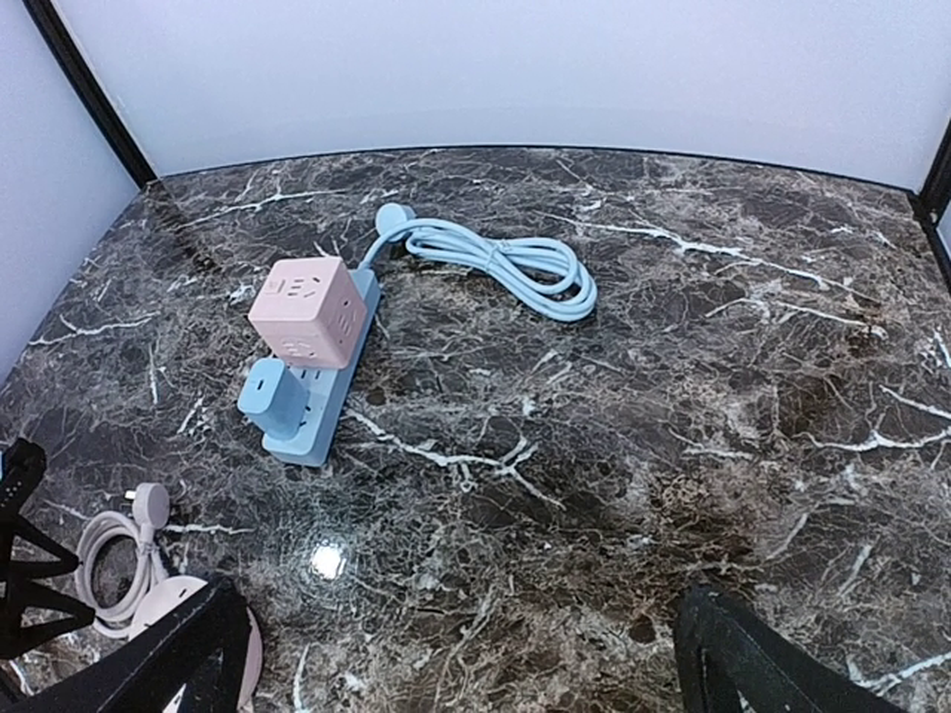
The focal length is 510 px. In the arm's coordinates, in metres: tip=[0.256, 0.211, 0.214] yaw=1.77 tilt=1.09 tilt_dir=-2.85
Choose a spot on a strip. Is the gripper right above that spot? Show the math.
Strip: at (330, 401)
Going straight down, the gripper lands at: (530, 657)
Offset right in the image ≈ -0.134 m
Offset up in the image ≈ 0.176 m
Image right, in the arm's axes = (cos(yaw), sin(yaw)) = (cos(1.77), sin(1.77)) = (-0.198, 0.980)
Image up, in the arm's axes = (-sin(yaw), cos(yaw)) = (-0.980, -0.198)
Move = offset right × image right + offset up × image up = -0.134 × (-0.198, 0.980) + 0.176 × (-0.980, -0.198) = (-0.146, -0.166) m
New position = tip + move = (0.256, 0.211) + (-0.146, -0.166) = (0.110, 0.045) m
Distance to move = √((-0.146)² + (-0.166)²) = 0.221 m
Lined up (within 0.02 m)? 0.221 ≥ 0.02, so no
